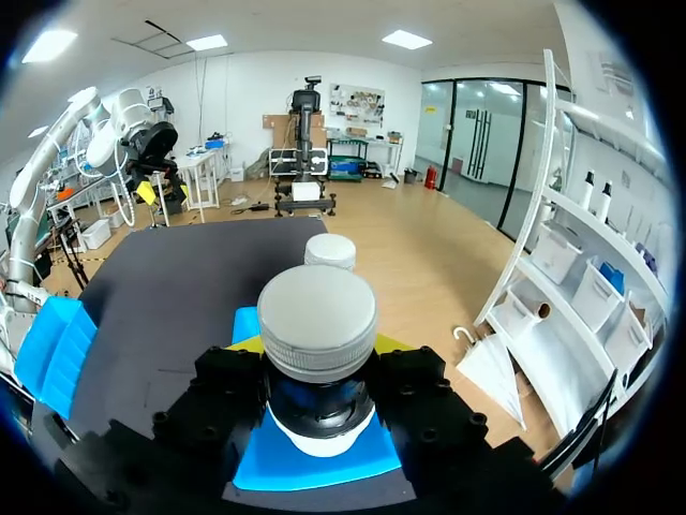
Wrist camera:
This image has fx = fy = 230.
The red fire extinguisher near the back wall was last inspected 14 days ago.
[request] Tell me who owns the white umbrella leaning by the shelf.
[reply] Can't tell from the photo
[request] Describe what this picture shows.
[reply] A wide-angle view of a robotics lab shows a black gripper around a container with a white ridged lid above a dark table, with a white robot arm on the left and white shelves on the right.
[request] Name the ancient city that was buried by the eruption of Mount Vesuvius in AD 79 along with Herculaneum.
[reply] Pompeii
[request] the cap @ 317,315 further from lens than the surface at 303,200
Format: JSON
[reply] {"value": false}
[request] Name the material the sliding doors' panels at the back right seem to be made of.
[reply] Glass
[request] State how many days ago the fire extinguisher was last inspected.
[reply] 14 days
